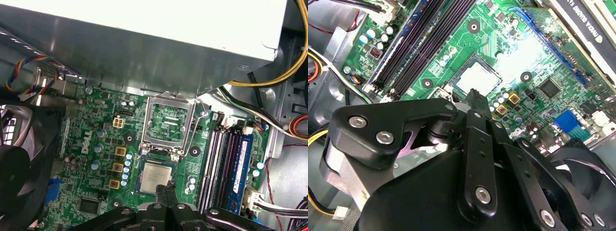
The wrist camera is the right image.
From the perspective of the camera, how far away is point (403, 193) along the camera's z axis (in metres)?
0.06

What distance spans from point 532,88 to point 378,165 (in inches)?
7.13

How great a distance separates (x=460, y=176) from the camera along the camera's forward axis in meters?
0.07

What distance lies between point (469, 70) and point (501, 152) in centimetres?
11.5

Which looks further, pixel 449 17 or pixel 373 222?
pixel 449 17

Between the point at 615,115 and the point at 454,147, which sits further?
the point at 615,115

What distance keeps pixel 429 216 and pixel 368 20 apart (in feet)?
0.61

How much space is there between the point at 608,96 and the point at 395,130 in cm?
16.8

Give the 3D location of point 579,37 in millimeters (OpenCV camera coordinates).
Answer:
(72, -46, 115)

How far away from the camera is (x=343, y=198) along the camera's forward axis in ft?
0.71

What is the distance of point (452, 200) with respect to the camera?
65mm

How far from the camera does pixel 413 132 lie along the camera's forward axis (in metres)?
0.10

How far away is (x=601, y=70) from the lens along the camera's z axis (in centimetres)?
12.7

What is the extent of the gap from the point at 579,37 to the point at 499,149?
0.276ft

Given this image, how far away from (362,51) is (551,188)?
202mm

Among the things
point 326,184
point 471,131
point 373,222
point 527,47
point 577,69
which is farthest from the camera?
point 326,184

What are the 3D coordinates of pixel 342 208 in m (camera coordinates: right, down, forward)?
(-0.129, 0.102, 0.204)

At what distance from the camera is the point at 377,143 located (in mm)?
70

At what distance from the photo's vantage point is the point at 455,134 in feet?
0.38

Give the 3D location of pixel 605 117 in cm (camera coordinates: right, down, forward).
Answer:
(14.8, 0.4, 19.4)

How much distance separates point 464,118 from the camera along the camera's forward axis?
122 mm

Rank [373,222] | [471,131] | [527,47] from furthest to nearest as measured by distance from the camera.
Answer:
[527,47] → [471,131] → [373,222]

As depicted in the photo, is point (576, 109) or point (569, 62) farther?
point (576, 109)
